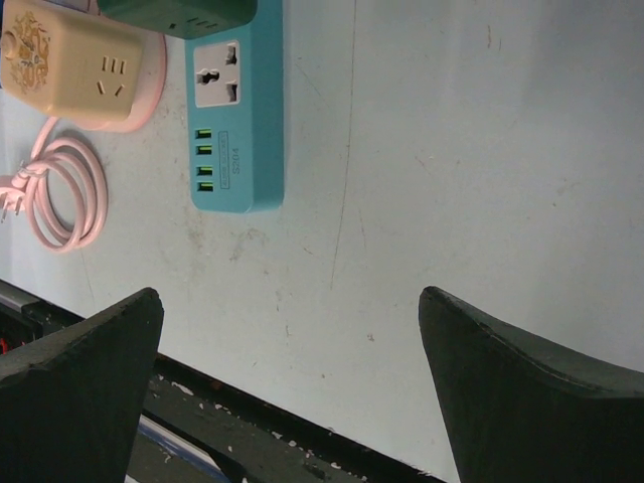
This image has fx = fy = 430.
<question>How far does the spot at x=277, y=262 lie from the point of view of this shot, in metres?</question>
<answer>It's about 0.278 m away.</answer>
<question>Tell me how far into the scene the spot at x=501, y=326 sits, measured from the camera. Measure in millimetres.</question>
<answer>Approximately 106 mm.</answer>
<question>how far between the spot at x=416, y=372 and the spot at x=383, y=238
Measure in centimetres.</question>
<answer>It comes to 7.7 cm.</answer>
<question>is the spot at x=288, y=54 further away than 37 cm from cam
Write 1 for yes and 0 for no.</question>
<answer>0</answer>
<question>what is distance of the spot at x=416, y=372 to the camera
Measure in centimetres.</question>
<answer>Somewhere near 24.4 cm.</answer>
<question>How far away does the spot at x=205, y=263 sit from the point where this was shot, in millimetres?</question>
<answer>It's about 308 mm away.</answer>
